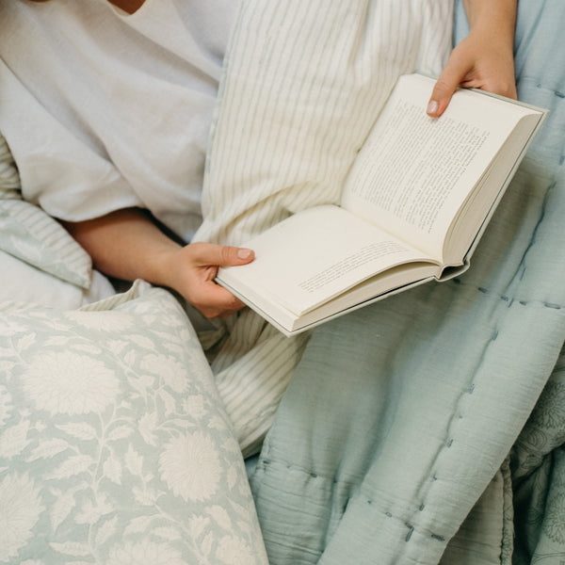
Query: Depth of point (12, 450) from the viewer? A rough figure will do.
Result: Roughly 59 cm from the viewpoint.
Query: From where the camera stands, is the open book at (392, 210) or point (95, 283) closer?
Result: That would be the open book at (392, 210).
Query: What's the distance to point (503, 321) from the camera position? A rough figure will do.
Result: Point (503, 321) sits about 68 cm away.
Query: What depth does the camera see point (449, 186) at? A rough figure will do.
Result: Roughly 67 cm.
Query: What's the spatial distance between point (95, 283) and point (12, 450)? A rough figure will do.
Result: 28 cm or so.
